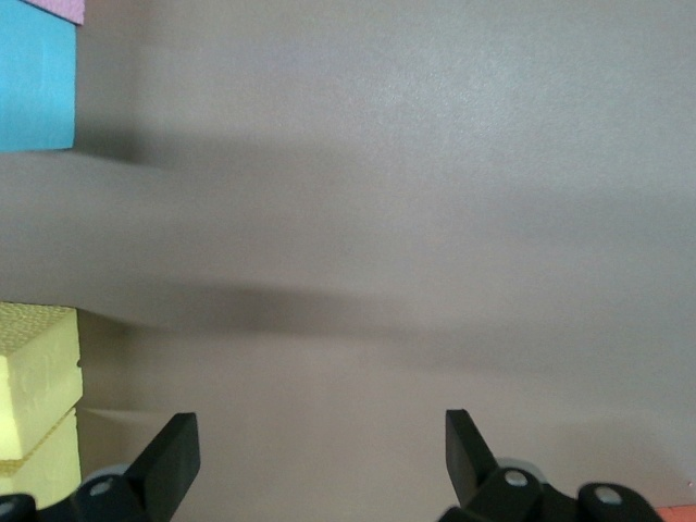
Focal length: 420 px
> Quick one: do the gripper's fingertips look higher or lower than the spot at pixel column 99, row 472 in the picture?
higher
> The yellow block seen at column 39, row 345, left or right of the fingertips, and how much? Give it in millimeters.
left by 154mm
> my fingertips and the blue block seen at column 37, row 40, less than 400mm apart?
yes
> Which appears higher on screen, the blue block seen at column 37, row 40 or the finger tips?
the blue block seen at column 37, row 40
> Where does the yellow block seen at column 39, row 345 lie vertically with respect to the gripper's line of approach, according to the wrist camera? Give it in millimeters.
up by 9mm
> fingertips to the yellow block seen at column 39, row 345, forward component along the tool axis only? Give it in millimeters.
61mm
